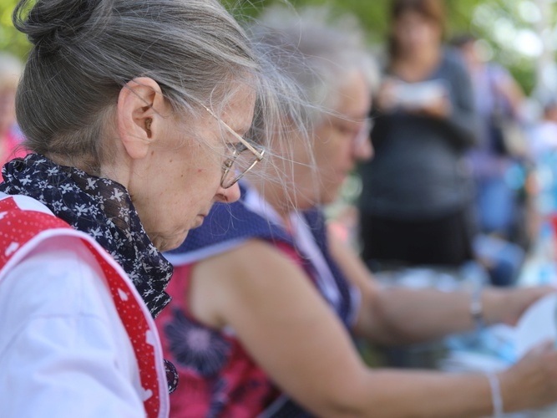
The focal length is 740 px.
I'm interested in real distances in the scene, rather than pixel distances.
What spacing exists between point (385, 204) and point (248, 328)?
215 centimetres

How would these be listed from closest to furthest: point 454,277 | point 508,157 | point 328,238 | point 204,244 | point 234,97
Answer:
1. point 234,97
2. point 204,244
3. point 328,238
4. point 454,277
5. point 508,157

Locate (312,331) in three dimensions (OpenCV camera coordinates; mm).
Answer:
(71, 254, 1530)

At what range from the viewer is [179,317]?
1.62m

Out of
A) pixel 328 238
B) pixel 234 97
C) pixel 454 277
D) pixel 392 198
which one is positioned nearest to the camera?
pixel 234 97

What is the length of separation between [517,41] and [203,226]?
14326 mm

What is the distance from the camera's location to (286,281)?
60.8 inches

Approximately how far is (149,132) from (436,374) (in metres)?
1.05

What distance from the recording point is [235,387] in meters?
1.61

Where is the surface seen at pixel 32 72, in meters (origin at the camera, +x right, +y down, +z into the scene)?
(-0.31, -0.17, 0.92)

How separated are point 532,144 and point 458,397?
699 cm

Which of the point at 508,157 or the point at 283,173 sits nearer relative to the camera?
the point at 283,173

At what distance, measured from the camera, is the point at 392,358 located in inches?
111

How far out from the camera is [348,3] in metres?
7.77

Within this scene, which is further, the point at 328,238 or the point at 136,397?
the point at 328,238

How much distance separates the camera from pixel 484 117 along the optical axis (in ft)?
17.7

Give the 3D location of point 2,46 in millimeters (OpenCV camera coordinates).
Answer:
(-2177, -1283, 5844)

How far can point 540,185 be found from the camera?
683 cm

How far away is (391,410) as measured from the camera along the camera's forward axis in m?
1.61

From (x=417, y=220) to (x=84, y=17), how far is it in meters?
2.84

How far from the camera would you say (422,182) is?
3.51 metres

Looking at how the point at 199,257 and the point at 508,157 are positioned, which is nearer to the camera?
the point at 199,257

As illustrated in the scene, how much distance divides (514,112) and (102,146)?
6.39 metres
